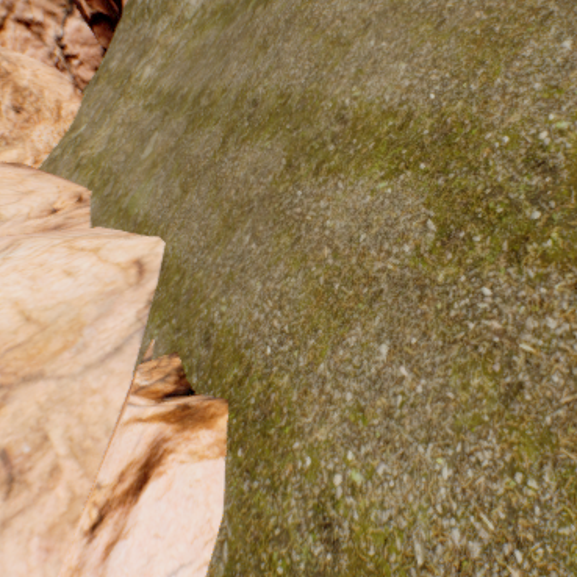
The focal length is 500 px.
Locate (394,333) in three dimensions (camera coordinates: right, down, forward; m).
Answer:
(0.88, 0.35, 4.05)

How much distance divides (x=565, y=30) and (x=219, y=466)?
5037mm

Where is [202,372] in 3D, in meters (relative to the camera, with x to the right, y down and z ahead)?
(-0.92, 0.90, 6.14)

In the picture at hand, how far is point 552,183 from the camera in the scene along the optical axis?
3.43 metres

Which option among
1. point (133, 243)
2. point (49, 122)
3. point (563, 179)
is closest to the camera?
point (563, 179)

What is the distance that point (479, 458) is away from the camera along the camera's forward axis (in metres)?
3.17

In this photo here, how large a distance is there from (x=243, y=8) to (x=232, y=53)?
2.24 m

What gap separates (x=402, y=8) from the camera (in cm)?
611

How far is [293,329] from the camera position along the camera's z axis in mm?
5003

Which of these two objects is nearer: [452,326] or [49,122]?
[452,326]

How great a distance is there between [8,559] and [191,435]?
111 inches

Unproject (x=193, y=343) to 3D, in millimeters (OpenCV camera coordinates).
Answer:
(-1123, 619, 6673)

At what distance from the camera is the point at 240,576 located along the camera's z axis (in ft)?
13.7

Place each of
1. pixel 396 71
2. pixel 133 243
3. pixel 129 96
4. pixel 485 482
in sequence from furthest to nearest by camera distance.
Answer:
pixel 129 96, pixel 133 243, pixel 396 71, pixel 485 482

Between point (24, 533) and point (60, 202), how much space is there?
1109cm

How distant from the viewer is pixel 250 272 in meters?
6.09

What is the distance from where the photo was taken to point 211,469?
4968 mm

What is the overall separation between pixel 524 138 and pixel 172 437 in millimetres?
4297

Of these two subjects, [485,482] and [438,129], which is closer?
[485,482]

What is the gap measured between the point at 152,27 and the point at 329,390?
20.7 metres

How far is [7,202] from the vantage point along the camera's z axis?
1531 centimetres

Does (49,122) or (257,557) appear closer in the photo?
(257,557)

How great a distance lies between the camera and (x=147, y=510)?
16.7 ft
